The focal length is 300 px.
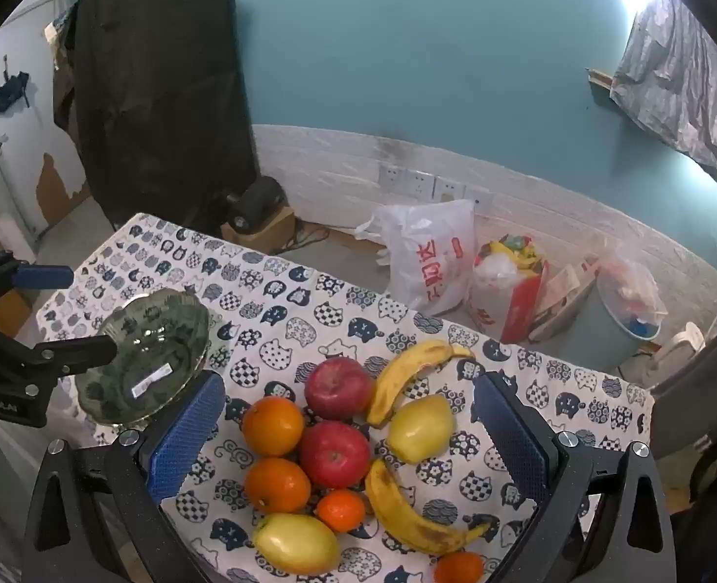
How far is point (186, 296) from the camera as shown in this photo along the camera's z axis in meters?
0.44

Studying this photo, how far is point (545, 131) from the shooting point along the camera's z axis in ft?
1.80

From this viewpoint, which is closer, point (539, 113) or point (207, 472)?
point (207, 472)

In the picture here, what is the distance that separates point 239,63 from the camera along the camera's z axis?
75.2 centimetres

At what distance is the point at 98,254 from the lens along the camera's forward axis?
21.04 inches

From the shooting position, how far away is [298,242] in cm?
112.7

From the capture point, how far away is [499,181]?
0.70 meters

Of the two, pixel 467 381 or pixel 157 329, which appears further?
pixel 157 329

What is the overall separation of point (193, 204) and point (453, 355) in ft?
3.00

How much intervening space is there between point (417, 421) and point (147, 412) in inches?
13.80

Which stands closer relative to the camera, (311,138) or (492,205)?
(492,205)

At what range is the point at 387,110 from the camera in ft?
2.35

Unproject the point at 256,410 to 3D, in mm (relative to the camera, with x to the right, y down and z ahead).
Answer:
(-102, 120, 276)

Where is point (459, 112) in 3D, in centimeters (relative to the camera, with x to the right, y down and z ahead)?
(25.5, -44.6, 63.2)

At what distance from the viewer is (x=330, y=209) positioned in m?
1.05

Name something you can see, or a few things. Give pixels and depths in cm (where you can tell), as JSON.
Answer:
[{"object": "cat-print cloth", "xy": [284, 307], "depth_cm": 41.0}, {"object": "green glass plate", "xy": [181, 316]}, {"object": "white plastic bag", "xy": [431, 262], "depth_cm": 78.0}, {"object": "wooden block", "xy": [267, 234], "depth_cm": 102.5}, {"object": "blue bin", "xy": [621, 330]}]

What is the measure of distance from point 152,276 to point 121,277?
94 millimetres

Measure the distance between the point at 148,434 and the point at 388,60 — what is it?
33.32 inches
